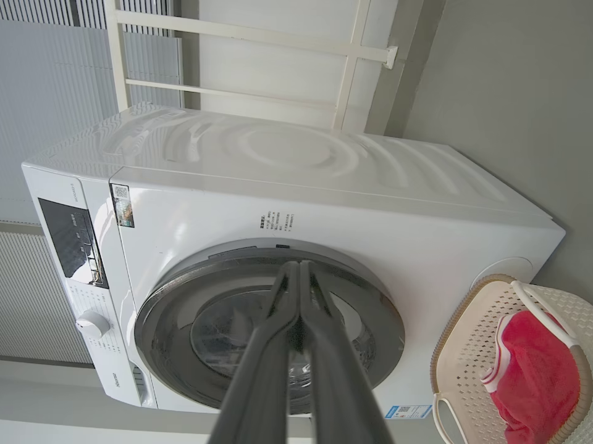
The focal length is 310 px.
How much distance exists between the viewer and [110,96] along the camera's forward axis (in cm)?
128.0

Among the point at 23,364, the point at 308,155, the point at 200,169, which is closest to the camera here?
the point at 200,169

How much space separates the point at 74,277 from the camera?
1.577 ft

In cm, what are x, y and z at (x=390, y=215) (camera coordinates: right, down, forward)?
(13.3, -0.8, 44.1)

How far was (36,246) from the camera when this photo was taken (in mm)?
1552

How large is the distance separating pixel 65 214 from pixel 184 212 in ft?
0.571

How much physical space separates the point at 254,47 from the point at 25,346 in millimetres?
2356

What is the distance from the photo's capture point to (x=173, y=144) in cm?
55.9

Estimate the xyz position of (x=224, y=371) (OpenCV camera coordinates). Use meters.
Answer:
(-0.157, 0.324, 0.623)

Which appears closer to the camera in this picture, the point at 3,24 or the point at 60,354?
the point at 3,24

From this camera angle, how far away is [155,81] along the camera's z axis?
4.101 feet

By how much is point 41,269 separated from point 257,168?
180.0cm

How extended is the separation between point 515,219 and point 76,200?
658 millimetres

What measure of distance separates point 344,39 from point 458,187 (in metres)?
0.918

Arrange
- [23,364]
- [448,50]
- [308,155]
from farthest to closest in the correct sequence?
[23,364] > [448,50] > [308,155]

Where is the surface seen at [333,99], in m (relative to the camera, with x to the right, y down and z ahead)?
(0.149, -0.507, 1.305)

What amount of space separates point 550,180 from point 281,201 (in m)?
0.491

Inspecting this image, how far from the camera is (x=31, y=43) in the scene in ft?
3.895

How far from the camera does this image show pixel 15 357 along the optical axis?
191.3cm

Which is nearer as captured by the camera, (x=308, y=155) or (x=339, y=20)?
(x=308, y=155)

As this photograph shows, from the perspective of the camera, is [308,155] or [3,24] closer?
[308,155]

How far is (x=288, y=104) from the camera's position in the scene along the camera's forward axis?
1308mm

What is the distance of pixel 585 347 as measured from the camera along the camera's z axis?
12.41 inches
